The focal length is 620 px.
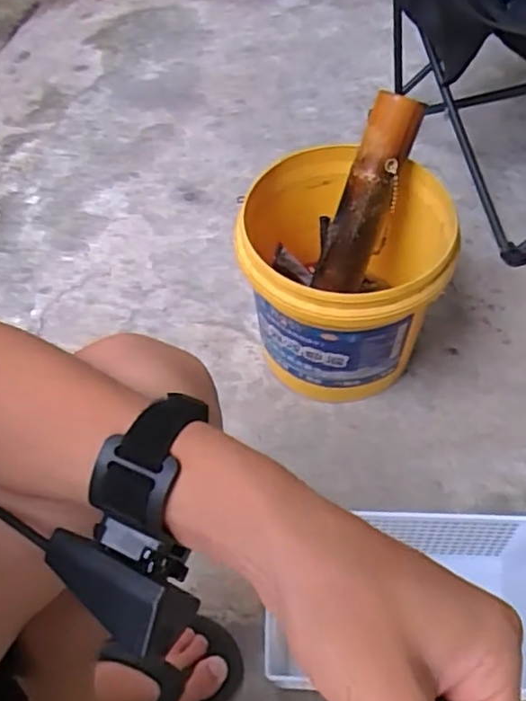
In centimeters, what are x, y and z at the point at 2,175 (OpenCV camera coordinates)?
(-49.0, -33.0, 114.7)

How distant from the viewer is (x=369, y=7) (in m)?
1.486

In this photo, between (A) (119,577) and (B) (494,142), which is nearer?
(A) (119,577)

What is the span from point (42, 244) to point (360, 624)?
0.975m

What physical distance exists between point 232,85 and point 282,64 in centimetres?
12.3

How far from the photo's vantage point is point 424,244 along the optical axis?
0.795m

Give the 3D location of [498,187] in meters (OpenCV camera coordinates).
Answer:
(0.417, -0.290, 1.091)

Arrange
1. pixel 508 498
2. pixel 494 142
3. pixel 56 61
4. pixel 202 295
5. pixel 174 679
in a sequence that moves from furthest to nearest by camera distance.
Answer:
1. pixel 56 61
2. pixel 494 142
3. pixel 202 295
4. pixel 508 498
5. pixel 174 679

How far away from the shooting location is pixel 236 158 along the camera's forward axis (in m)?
1.168

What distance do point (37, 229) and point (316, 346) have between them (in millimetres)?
594

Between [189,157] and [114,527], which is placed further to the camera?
[189,157]

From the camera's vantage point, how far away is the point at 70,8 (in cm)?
141.8

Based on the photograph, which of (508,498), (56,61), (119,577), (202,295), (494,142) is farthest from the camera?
(56,61)

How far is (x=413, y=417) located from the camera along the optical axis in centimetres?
85.5

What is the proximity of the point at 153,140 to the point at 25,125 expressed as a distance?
27.6cm

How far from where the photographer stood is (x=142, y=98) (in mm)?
1259

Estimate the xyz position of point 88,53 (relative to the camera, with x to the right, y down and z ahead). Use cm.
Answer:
(-38.2, -65.2, 132.8)

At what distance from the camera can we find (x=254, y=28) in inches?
54.57

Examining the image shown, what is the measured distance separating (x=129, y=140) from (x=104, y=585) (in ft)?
3.466

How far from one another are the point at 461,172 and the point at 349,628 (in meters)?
1.043

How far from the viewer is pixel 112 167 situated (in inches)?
44.83

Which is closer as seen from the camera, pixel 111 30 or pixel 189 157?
pixel 189 157

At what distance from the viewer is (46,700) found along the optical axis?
50.4 cm
